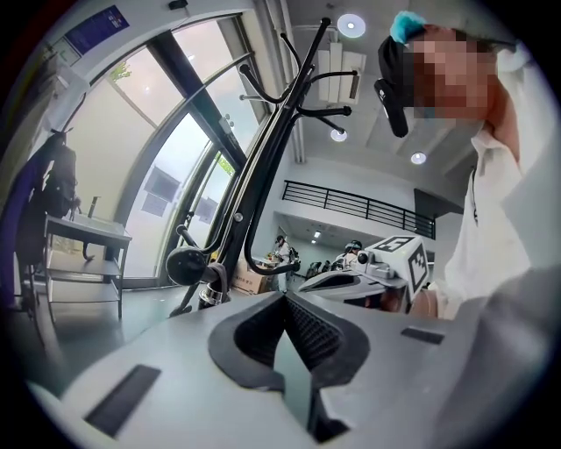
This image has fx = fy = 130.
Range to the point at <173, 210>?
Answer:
about 1.49 meters
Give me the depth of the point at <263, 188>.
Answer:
about 0.21 meters
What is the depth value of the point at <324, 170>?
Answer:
about 4.65 meters
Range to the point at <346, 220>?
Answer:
about 4.08 meters
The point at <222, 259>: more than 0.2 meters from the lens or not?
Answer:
no
